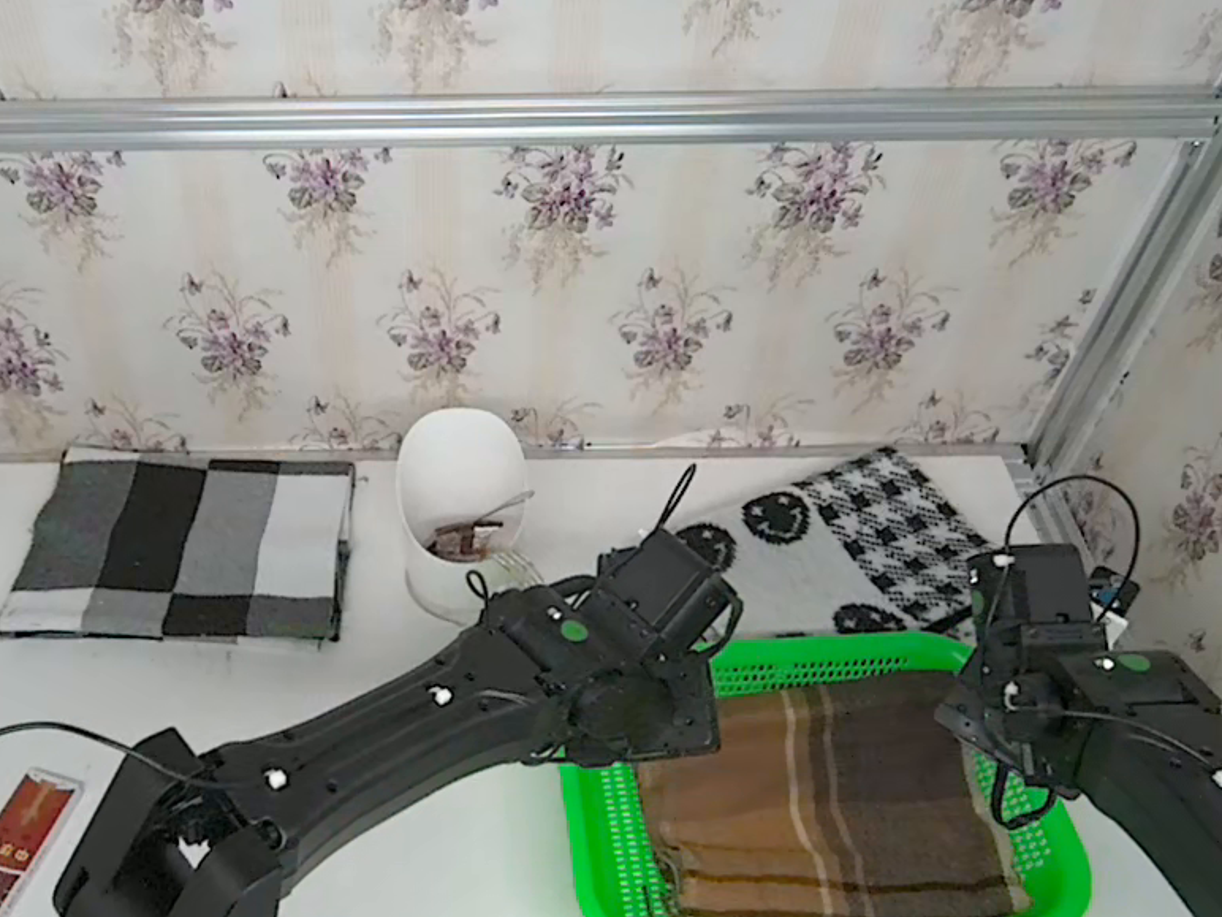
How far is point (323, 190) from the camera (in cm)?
105.1
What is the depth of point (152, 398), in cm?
121.0
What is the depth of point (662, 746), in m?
0.76
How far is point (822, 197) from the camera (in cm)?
106.8
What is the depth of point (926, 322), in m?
1.17
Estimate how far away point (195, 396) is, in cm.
120.9
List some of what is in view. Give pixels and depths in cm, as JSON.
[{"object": "black white checkered scarf", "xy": [125, 545], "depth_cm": 112.2}]
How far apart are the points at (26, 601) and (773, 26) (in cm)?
82.8
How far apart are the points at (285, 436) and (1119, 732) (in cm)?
88.6
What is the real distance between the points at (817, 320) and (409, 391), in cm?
42.0
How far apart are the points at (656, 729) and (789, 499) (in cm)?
45.3
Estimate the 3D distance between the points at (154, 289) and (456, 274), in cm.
29.2
